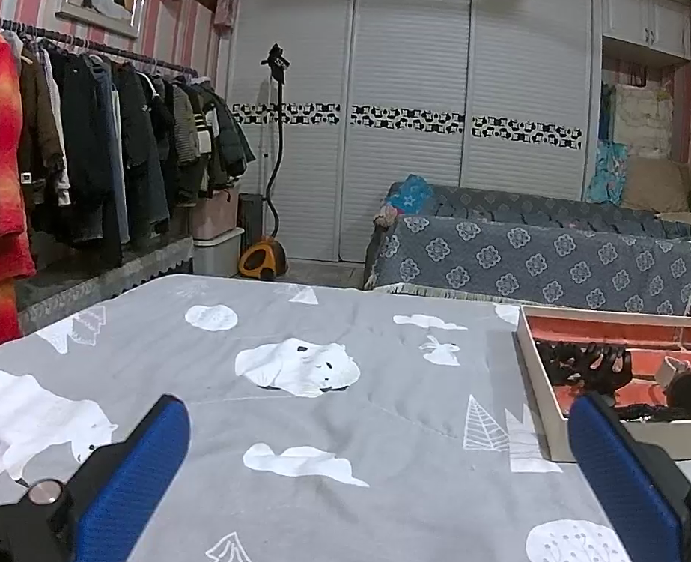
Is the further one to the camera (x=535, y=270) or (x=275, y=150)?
(x=275, y=150)

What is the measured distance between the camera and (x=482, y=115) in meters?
3.287

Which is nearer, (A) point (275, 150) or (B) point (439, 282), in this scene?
(B) point (439, 282)

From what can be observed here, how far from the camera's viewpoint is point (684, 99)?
2902mm

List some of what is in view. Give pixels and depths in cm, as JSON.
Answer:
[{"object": "clothes rack", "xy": [61, 159], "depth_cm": 121.1}]

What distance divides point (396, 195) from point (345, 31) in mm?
1509

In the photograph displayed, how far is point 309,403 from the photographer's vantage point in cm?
34.3

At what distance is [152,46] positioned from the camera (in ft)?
8.050

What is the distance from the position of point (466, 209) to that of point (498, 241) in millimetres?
1451

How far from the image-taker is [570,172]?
10.757 ft

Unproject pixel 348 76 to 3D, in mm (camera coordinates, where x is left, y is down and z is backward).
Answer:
(-8, -1596, -3369)

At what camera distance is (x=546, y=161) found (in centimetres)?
329.4

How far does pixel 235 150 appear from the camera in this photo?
8.327 feet

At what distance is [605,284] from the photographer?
4.959 feet

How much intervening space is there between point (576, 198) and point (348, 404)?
3575 millimetres

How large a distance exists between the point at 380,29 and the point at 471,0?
771 millimetres

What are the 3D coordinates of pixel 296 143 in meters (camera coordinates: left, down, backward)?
(0.403, -1.092, -3.557)

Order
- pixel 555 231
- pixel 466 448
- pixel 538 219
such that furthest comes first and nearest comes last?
pixel 538 219 > pixel 555 231 > pixel 466 448
